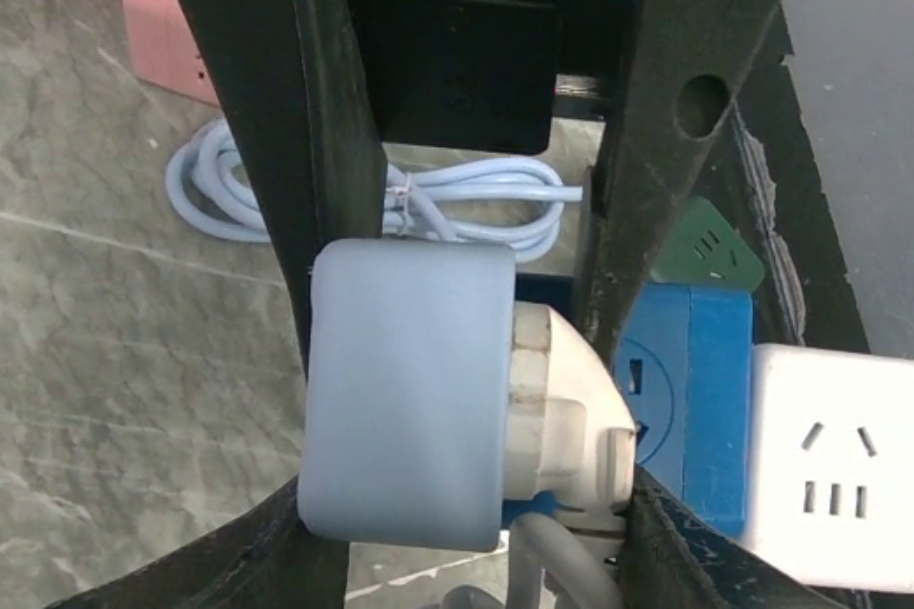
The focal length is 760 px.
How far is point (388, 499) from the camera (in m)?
0.10
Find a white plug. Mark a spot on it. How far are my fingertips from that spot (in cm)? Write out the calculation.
Where the fingertips would meet: at (491, 476), depth ≈ 14.9 cm
White plug: at (862, 418), depth ≈ 18.0 cm
Ahead = object depth - fingertip depth = 18.0 - 14.9 = 3.1 cm
Right of the fingertips ≈ 8.7 cm
Down from the fingertips ≈ -1.0 cm
Straight-line distance = √(ahead² + right² + down²) = √(3.1² + 8.7² + (-1.0)²) = 9.3 cm
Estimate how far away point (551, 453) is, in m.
0.12
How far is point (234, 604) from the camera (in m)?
0.08
